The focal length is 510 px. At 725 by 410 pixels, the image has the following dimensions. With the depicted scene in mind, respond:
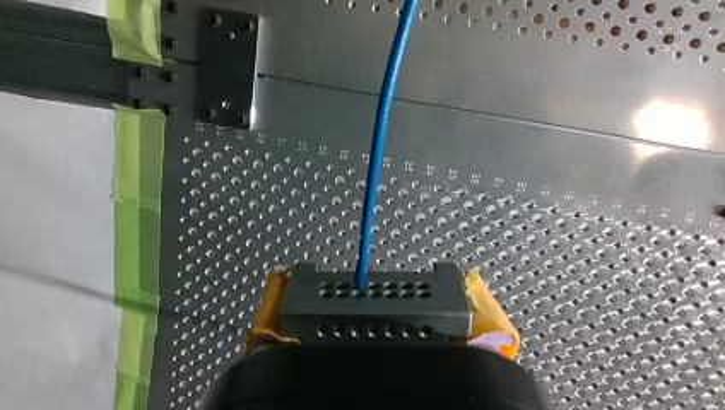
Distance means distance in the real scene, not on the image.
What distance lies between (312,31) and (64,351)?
45.9cm

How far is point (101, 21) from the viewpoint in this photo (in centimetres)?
47.2

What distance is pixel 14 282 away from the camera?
575 mm

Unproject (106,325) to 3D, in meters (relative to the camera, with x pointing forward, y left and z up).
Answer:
(0.567, 0.283, -0.116)

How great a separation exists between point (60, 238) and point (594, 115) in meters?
0.534

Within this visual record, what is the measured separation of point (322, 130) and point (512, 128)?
16.6 centimetres

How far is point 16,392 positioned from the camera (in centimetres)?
63.7

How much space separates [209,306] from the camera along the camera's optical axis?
537 mm

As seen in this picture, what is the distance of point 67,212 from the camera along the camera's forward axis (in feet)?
1.758

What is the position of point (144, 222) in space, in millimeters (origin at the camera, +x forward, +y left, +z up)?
(522, 223, -3)

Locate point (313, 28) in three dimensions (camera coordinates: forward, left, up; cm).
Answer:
(44.2, 4.4, 16.4)

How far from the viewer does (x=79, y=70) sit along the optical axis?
49.0 cm

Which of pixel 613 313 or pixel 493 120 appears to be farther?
pixel 613 313

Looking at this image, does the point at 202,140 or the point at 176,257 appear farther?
the point at 176,257

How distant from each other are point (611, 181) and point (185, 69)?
387 millimetres

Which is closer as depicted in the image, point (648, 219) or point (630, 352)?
point (648, 219)

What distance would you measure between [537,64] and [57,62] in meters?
0.440

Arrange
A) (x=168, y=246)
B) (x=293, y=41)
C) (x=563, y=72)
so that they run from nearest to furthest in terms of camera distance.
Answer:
1. (x=563, y=72)
2. (x=293, y=41)
3. (x=168, y=246)

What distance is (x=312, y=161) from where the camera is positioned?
18.70 inches

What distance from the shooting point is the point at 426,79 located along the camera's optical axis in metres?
0.438

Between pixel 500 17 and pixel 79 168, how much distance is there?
0.423 meters

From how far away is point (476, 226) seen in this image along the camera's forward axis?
0.466m

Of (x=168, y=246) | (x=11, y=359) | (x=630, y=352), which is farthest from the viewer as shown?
(x=11, y=359)
